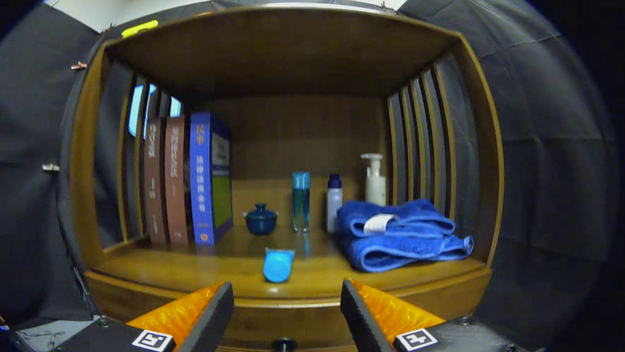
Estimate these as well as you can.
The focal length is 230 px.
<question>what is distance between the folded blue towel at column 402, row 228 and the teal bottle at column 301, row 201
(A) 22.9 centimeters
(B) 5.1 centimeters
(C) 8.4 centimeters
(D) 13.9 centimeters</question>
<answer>A</answer>
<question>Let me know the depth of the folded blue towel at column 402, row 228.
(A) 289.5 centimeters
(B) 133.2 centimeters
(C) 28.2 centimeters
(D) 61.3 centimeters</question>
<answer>C</answer>
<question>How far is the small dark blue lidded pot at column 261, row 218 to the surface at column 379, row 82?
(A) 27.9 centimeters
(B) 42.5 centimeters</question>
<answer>B</answer>
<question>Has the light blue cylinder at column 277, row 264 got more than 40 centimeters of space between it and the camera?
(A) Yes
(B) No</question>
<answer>B</answer>
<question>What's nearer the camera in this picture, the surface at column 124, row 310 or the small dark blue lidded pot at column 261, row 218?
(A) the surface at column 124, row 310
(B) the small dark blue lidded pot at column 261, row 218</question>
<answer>A</answer>
